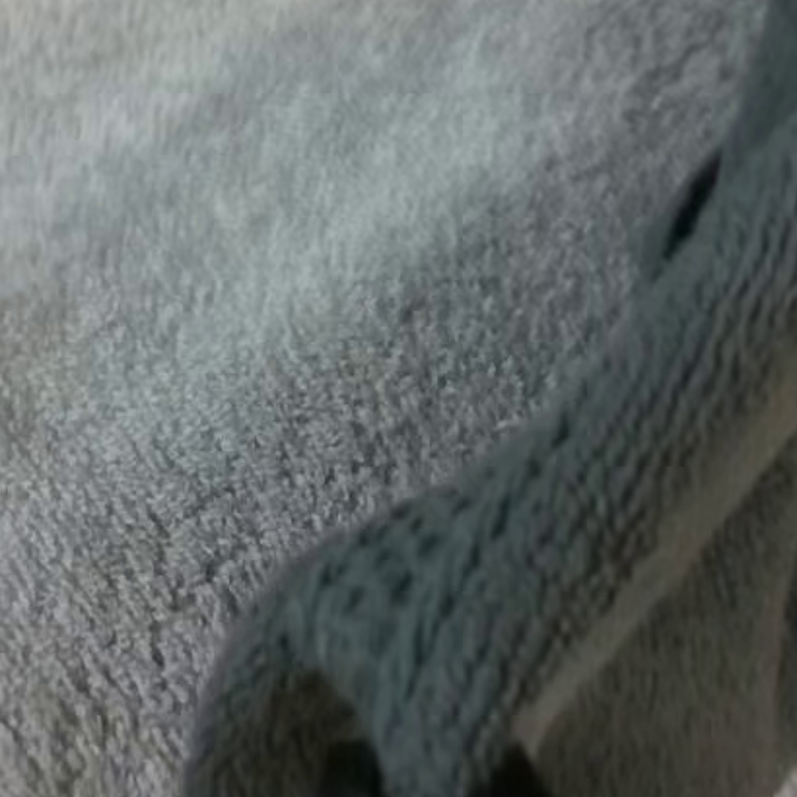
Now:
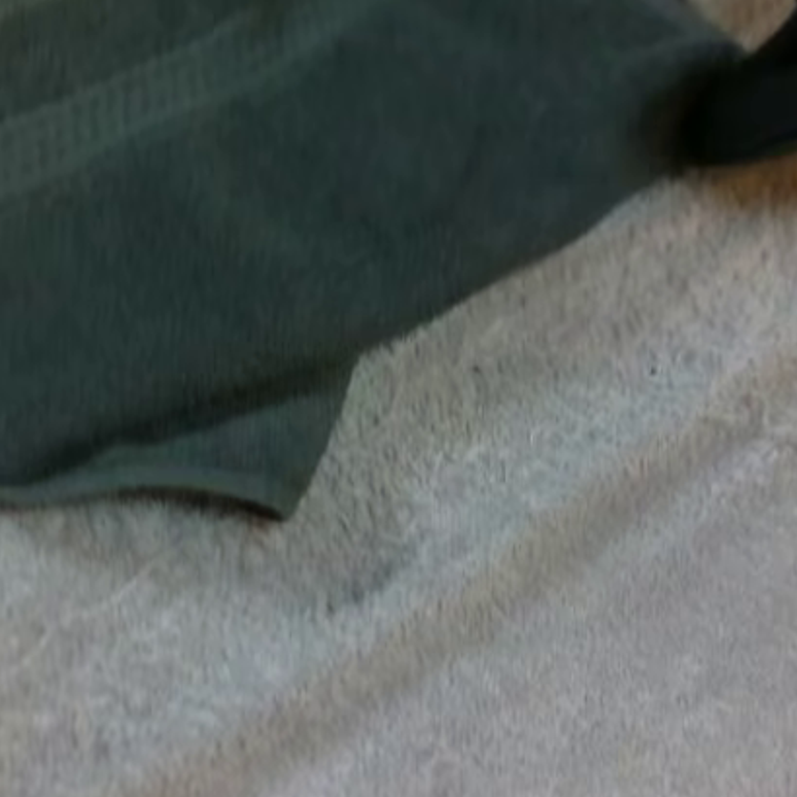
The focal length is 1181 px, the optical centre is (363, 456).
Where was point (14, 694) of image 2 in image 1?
out of view
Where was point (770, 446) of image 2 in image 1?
out of view
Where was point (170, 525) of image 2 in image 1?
out of view
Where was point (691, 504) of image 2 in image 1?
out of view
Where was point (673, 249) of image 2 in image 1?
out of view
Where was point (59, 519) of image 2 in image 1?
out of view
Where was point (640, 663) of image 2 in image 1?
out of view
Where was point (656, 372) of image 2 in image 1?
out of view
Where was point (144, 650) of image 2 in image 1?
out of view
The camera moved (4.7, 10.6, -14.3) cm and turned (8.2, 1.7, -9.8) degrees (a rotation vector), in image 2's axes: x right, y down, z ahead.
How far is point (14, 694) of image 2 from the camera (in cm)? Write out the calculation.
Same point in image 1: out of view, so can't triangulate
Depth by eye ~ 31.6 cm
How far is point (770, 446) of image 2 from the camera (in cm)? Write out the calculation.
Same point in image 1: out of view, so can't triangulate
Depth by eye ~ 40.6 cm
